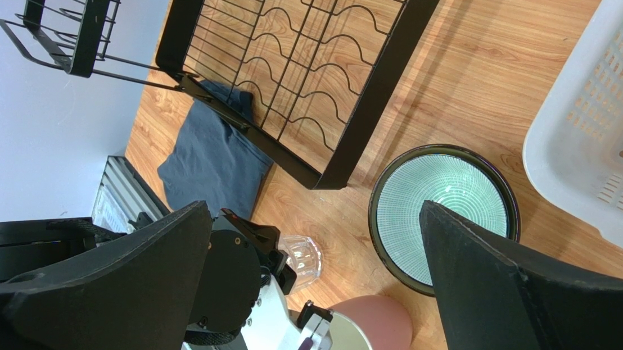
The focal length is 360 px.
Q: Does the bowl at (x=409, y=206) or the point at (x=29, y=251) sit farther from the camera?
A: the bowl at (x=409, y=206)
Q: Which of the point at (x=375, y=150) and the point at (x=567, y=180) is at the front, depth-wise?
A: the point at (x=567, y=180)
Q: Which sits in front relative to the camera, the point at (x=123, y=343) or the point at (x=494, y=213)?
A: the point at (x=123, y=343)
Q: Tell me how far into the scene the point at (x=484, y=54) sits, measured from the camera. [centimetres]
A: 34.4 centimeters
